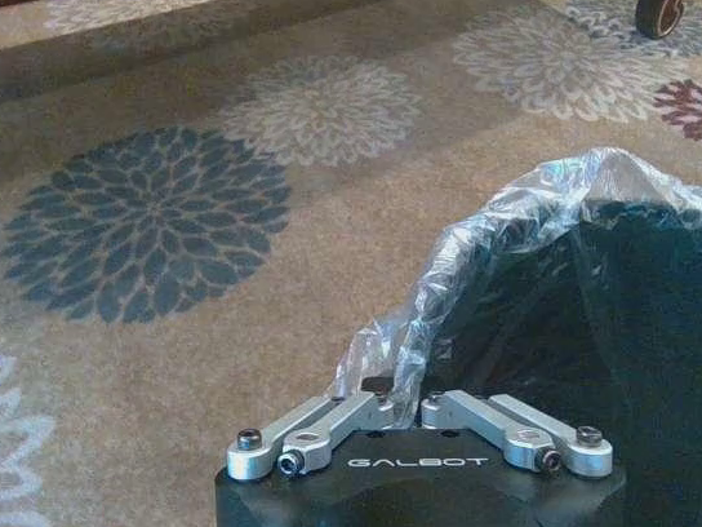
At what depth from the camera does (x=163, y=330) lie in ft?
1.92

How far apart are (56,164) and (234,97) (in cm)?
29.8

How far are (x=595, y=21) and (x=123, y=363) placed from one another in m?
1.11

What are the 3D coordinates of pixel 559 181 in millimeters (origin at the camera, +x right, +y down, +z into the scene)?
(93, -37, 223)

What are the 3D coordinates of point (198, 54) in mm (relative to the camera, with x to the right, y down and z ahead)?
(-290, -397, 984)

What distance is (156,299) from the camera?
2.017 feet

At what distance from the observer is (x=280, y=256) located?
0.65 metres

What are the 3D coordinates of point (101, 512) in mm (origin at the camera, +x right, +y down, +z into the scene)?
(-224, 224, 463)

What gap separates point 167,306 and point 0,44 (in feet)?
2.54

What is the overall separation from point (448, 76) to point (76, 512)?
0.84m

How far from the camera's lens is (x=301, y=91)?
898 millimetres

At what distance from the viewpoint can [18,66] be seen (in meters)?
0.96

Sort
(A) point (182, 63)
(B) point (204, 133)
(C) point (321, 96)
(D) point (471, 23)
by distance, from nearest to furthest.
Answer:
(B) point (204, 133)
(C) point (321, 96)
(A) point (182, 63)
(D) point (471, 23)

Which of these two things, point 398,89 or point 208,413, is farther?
point 398,89

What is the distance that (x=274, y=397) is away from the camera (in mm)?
530

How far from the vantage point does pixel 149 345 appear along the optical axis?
0.57 meters

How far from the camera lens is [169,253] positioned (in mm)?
660

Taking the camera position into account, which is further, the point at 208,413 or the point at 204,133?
the point at 204,133

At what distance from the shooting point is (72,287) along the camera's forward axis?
24.71 inches

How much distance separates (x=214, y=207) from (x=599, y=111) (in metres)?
0.65

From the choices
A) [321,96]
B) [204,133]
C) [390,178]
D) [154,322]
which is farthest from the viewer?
[321,96]

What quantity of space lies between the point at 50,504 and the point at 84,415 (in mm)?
84

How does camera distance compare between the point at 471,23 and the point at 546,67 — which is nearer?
the point at 546,67
